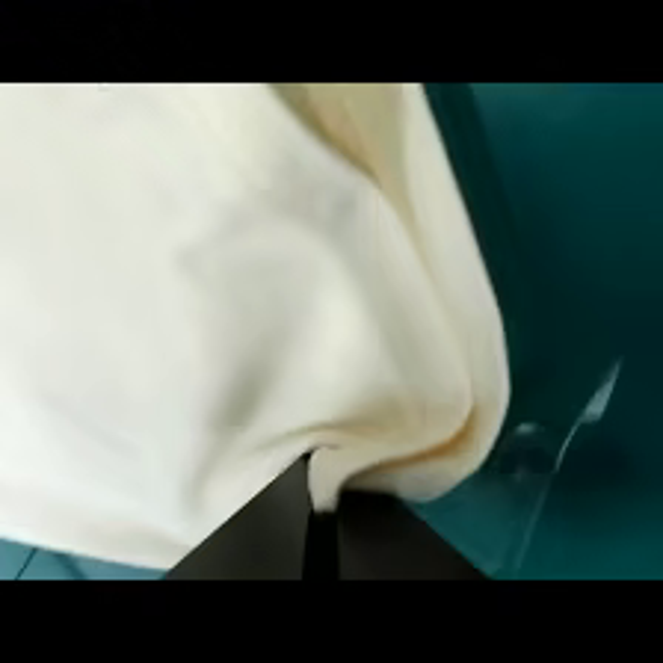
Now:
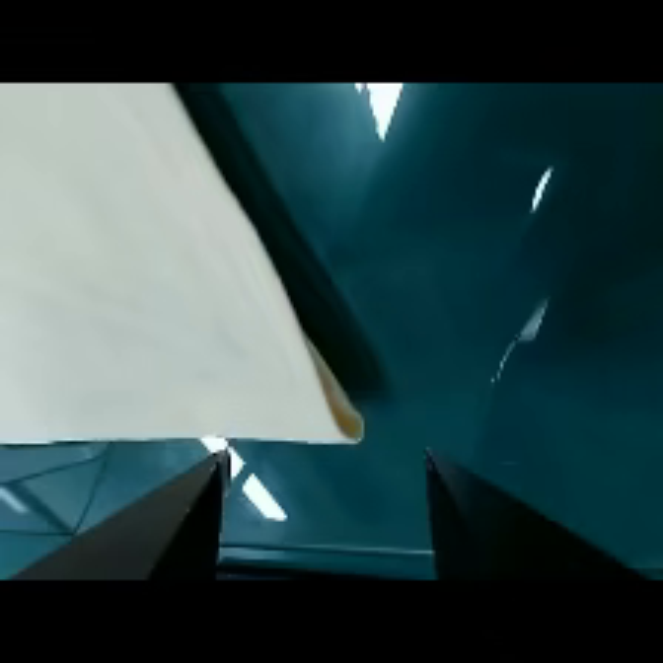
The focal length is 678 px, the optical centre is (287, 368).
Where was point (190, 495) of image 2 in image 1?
on the gripper
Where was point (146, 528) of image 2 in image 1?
on the gripper
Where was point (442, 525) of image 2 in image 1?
on the gripper
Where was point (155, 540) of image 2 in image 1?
on the gripper
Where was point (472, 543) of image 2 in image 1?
on the gripper
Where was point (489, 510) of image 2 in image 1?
on the gripper
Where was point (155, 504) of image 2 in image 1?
on the gripper
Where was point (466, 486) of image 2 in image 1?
on the gripper
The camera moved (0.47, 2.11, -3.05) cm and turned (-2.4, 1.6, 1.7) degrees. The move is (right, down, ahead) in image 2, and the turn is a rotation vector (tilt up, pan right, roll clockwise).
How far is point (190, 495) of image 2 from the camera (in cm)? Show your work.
In image 1: it moves with the camera, so can't triangulate
Depth ~ 13.7 cm
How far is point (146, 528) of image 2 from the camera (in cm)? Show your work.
In image 1: it moves with the camera, so can't triangulate
Depth ~ 12.1 cm
